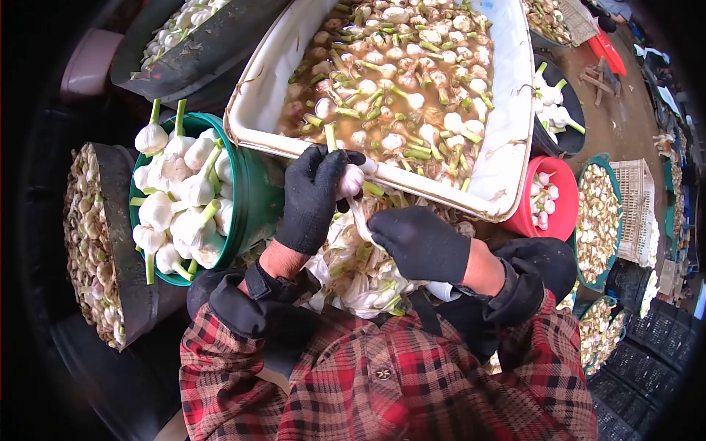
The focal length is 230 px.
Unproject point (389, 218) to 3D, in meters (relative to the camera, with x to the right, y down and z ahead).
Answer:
(0.022, -0.009, 0.232)

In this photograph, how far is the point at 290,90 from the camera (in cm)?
40.0

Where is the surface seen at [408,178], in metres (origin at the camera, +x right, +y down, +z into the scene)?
(0.054, -0.067, 0.300)

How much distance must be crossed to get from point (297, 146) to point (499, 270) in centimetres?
30.0

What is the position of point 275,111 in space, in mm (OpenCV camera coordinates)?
(-188, -234, 385)

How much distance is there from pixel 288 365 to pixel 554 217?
80.7cm

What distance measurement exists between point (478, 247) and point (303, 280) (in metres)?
0.208

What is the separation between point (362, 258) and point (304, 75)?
1.326 feet

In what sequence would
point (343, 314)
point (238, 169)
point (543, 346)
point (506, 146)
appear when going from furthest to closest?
point (343, 314) → point (506, 146) → point (238, 169) → point (543, 346)

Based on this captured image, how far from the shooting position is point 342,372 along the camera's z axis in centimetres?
22.2

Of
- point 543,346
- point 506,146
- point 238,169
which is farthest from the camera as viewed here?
point 506,146

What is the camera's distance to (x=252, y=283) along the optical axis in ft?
0.671

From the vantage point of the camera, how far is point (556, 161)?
486 mm

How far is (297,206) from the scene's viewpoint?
20.4 centimetres

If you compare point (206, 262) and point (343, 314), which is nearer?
point (206, 262)

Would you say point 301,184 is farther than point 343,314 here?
No

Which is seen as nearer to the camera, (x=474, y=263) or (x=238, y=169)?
(x=474, y=263)

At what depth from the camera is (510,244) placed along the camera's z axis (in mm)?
364

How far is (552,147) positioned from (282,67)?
2.044ft

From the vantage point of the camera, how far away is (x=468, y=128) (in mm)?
433

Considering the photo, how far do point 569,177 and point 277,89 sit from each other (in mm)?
789

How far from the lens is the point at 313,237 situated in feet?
0.713

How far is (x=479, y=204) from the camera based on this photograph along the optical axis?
1.022 feet
